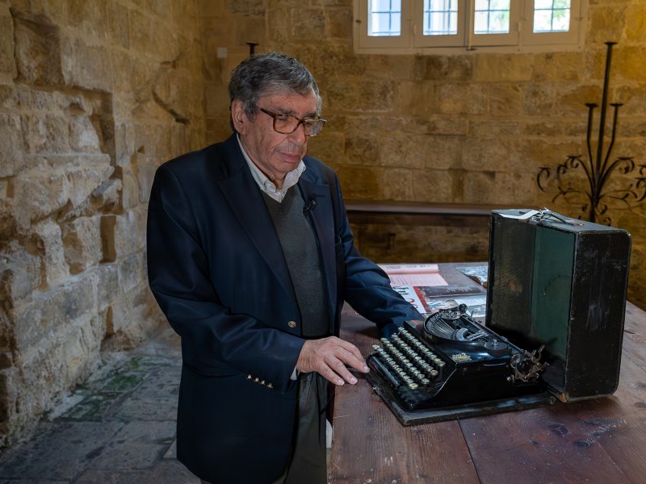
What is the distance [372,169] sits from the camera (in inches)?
183

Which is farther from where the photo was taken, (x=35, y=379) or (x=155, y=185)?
(x=35, y=379)

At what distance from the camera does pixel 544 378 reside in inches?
47.7

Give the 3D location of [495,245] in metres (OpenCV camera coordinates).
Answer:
(0.47, 0.01, 1.47)

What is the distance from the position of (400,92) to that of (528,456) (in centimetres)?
387

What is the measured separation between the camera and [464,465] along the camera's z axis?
0.96 meters

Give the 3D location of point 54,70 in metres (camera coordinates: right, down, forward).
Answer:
(-1.30, -0.83, 2.60)

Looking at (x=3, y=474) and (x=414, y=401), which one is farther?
(x=3, y=474)

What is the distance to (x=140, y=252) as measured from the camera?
3.58m

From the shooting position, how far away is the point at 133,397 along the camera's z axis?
278 centimetres

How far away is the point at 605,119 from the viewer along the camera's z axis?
419 cm

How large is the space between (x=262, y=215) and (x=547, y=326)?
0.77m

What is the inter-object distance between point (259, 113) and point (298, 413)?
0.87 m

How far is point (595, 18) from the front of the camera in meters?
4.14

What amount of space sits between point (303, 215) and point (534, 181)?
337cm

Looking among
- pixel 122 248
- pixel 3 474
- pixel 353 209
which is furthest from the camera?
pixel 353 209

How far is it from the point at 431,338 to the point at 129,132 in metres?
2.71

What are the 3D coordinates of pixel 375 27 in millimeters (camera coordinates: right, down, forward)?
(431, -1774, 4458)

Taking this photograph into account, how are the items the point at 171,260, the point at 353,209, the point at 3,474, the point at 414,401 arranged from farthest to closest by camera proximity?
the point at 353,209 > the point at 3,474 > the point at 171,260 > the point at 414,401

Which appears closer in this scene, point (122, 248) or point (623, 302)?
point (623, 302)

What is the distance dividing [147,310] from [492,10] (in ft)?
11.5

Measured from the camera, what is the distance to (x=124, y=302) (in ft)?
11.0

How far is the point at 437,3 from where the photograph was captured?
436 centimetres
